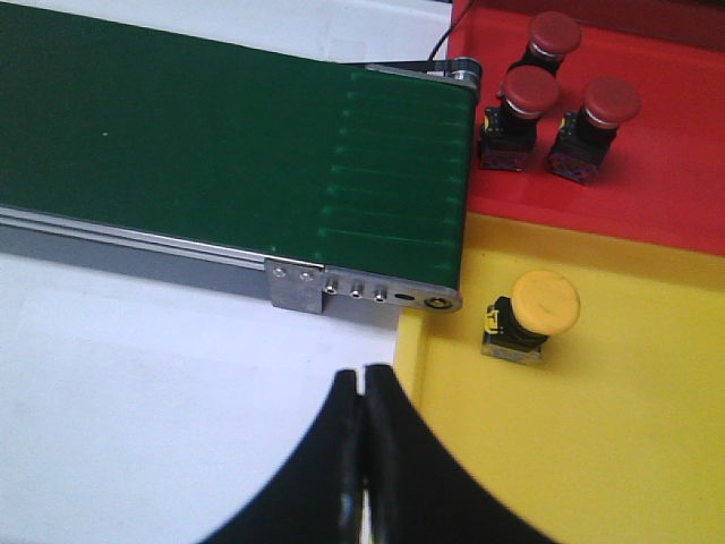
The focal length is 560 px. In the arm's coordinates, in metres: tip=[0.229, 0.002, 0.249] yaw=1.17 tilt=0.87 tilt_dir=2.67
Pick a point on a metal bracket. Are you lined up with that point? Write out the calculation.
Metal bracket: at (297, 285)
Spot straight below the gripper: (338, 513)
Error right in the image ≈ -0.028 m
Error up in the image ≈ 0.120 m
Image right, in the arm's axes = (cos(yaw), sin(yaw)) = (cos(1.17), sin(1.17)) = (0.390, 0.921)
Image up, in the arm's axes = (-sin(yaw), cos(yaw)) = (-0.921, 0.390)
Move = error right × image right + error up × image up = -0.028 × (0.390, 0.921) + 0.120 × (-0.921, 0.390) = (-0.121, 0.021) m
Goal = tip + move = (0.229, 0.002) + (-0.121, 0.021) = (0.108, 0.023) m
Distance to move = √((-0.121)² + 0.021²) = 0.123 m
Lined up (within 0.02 m)? 0.123 ≥ 0.02, so no
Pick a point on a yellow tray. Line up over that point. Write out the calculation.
Yellow tray: at (634, 432)
Spot straight below the gripper: (338, 513)
Error right in the image ≈ 0.183 m
Error up in the image ≈ 0.046 m
Image right, in the arm's axes = (cos(yaw), sin(yaw)) = (cos(1.17), sin(1.17)) = (0.390, 0.921)
Image up, in the arm's axes = (-sin(yaw), cos(yaw)) = (-0.921, 0.390)
Move = error right × image right + error up × image up = 0.183 × (0.390, 0.921) + 0.046 × (-0.921, 0.390) = (0.029, 0.186) m
Goal = tip + move = (0.229, 0.002) + (0.029, 0.186) = (0.258, 0.188) m
Distance to move = √(0.029² + 0.186²) = 0.188 m
Lined up before the move (within 0.02 m)? 0.188 ≥ 0.02, so no
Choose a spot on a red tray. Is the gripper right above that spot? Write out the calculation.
Red tray: at (658, 193)
Spot straight below the gripper: (338, 513)
Error right in the image ≈ 0.244 m
Error up in the image ≈ 0.224 m
Image right, in the arm's axes = (cos(yaw), sin(yaw)) = (cos(1.17), sin(1.17)) = (0.390, 0.921)
Image up, in the arm's axes = (-sin(yaw), cos(yaw)) = (-0.921, 0.390)
Move = error right × image right + error up × image up = 0.244 × (0.390, 0.921) + 0.224 × (-0.921, 0.390) = (-0.111, 0.312) m
Goal = tip + move = (0.229, 0.002) + (-0.111, 0.312) = (0.118, 0.314) m
Distance to move = √((-0.111)² + 0.312²) = 0.331 m
Lined up (within 0.02 m)? 0.331 ≥ 0.02, so no
